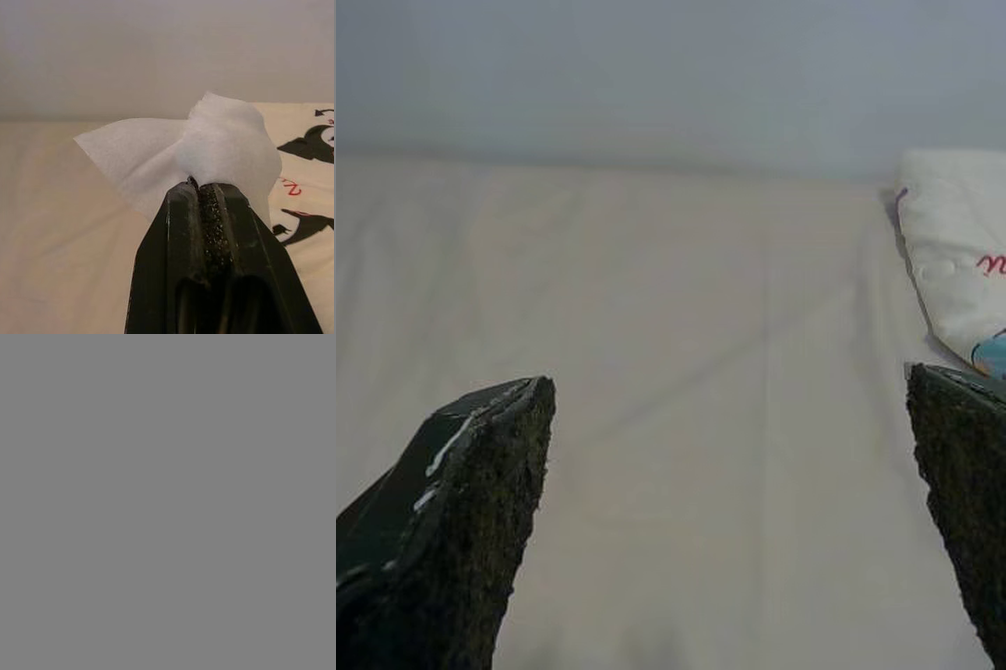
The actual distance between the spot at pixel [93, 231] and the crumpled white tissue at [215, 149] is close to 52.5 centimeters.
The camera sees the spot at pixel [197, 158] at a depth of 10.5 centimeters.
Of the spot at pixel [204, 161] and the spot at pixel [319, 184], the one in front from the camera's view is the spot at pixel [204, 161].
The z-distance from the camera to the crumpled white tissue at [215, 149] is 10.4 centimeters.
